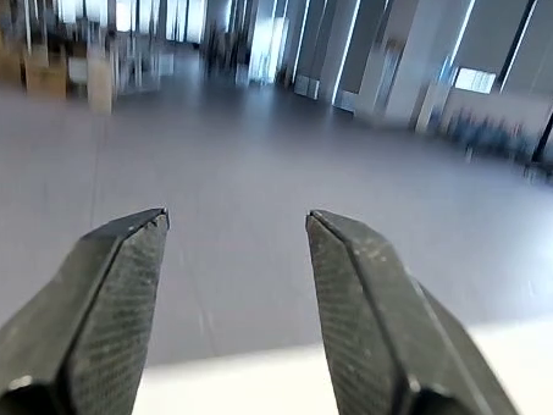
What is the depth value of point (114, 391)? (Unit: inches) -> 2.5in.
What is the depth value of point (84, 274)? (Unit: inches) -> 2.5in.
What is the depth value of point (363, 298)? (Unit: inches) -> 2.6in.
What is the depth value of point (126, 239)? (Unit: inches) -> 2.8in.
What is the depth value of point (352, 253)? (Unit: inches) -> 2.8in.
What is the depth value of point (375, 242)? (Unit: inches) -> 2.9in.
